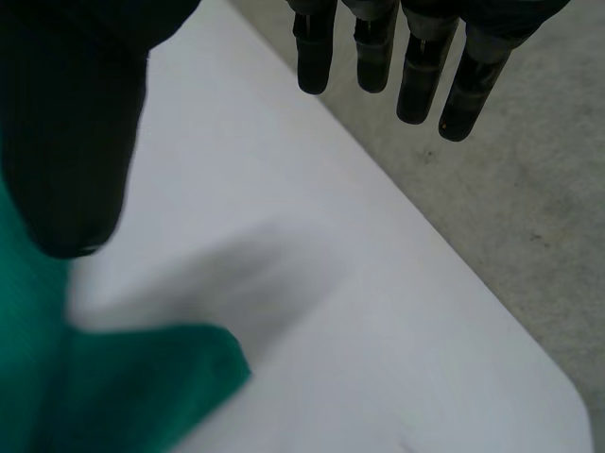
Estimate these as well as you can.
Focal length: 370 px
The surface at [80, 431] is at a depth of 18.0 cm.
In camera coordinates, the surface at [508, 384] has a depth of 44.8 cm.
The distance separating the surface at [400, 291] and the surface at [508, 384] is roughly 18.0 cm.
